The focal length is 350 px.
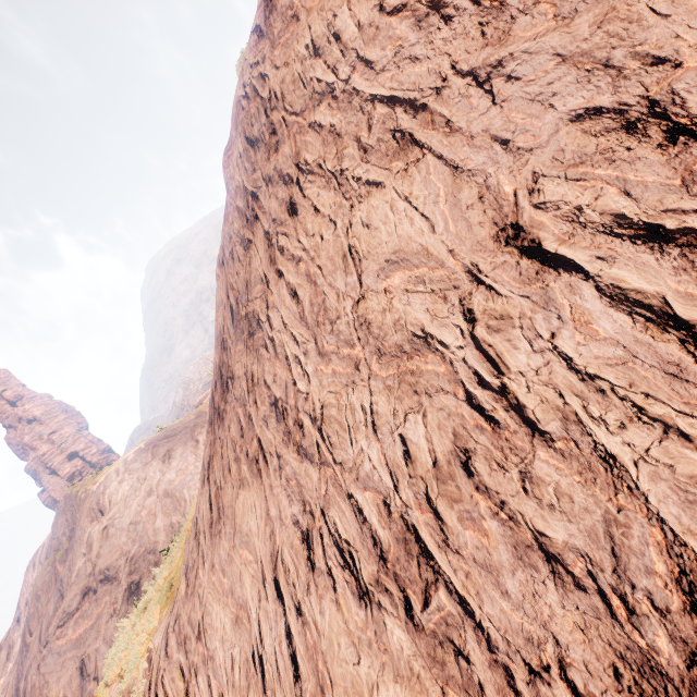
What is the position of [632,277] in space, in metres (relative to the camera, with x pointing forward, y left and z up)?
(1.87, -1.52, 0.38)

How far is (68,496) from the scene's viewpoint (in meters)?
30.2

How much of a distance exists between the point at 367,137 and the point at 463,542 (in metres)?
3.63

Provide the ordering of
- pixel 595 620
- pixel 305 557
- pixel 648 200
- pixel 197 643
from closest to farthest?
pixel 595 620
pixel 648 200
pixel 305 557
pixel 197 643

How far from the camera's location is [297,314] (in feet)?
14.4

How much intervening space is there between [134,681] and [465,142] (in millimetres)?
9932

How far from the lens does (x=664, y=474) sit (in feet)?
5.44

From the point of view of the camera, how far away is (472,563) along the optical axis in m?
2.27

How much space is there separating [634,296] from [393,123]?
251 centimetres

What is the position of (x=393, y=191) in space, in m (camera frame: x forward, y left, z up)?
(3.19, -0.41, 1.44)

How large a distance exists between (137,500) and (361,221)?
2664 cm

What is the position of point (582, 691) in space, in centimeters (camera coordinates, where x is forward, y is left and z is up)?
(175, -117, -172)

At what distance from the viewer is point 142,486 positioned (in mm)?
23922

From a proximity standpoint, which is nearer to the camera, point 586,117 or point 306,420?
point 586,117

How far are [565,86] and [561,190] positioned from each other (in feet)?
2.21

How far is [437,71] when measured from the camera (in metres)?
2.90

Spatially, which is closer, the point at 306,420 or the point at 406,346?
the point at 406,346

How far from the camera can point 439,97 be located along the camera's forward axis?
2875 millimetres

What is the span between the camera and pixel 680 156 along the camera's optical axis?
1.79 m

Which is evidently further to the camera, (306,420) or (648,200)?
(306,420)

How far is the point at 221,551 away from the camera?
217 inches

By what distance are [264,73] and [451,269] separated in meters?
4.72

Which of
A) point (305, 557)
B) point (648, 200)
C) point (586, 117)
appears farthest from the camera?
point (305, 557)
